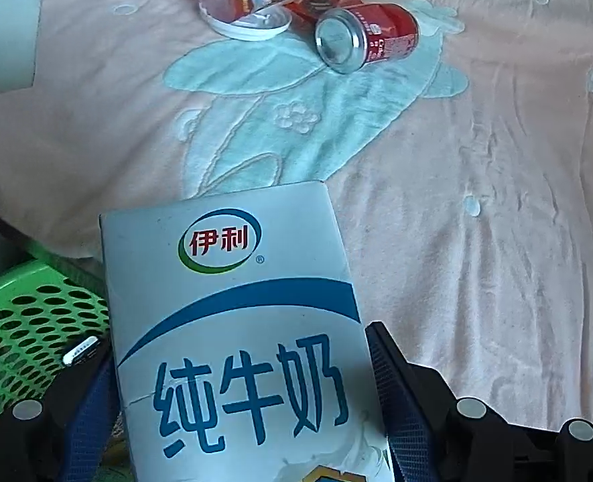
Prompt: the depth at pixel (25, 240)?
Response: about 8.2 inches

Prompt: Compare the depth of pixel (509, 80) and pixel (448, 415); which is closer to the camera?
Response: pixel (448, 415)

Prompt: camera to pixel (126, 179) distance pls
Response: about 9.6 inches

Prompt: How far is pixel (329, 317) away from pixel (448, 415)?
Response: about 1.5 inches

